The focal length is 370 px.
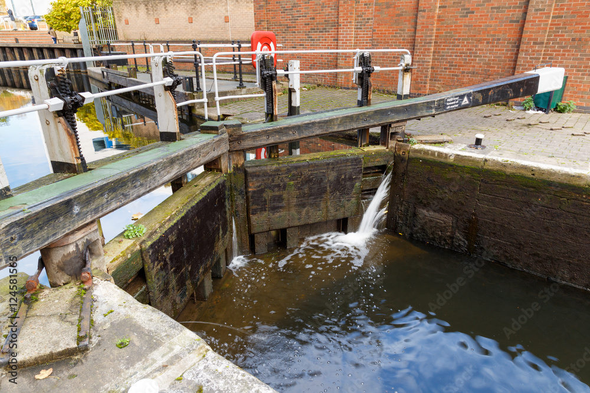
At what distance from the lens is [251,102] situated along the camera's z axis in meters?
9.03

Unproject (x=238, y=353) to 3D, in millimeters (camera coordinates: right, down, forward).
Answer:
(-567, 1587, 3732)

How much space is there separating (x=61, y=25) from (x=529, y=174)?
35.8 meters

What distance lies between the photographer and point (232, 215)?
5215 millimetres

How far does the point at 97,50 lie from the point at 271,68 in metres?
17.3

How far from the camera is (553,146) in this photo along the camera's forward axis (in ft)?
18.6

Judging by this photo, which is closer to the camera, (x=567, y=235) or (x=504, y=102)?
(x=567, y=235)

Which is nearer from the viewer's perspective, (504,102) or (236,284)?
(236,284)

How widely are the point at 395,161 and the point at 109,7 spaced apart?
2198cm

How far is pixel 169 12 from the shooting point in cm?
1947

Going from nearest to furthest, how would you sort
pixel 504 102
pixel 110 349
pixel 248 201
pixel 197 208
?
pixel 110 349
pixel 197 208
pixel 248 201
pixel 504 102

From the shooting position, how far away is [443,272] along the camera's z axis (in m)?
5.14

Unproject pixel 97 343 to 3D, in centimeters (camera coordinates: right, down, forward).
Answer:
(-113, 84, 212)

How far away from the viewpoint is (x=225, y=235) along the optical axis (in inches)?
198

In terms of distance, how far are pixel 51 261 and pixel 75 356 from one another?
33.8 inches

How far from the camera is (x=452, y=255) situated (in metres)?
5.53

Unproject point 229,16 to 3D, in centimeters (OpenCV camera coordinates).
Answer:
(-302, -826, 1702)

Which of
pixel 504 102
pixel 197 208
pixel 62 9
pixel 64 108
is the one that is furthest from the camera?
pixel 62 9

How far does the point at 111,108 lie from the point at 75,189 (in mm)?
15013

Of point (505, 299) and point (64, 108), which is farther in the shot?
point (505, 299)

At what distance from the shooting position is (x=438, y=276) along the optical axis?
16.6 feet

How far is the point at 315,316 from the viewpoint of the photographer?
4.30m

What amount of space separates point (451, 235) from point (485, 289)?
0.99 metres
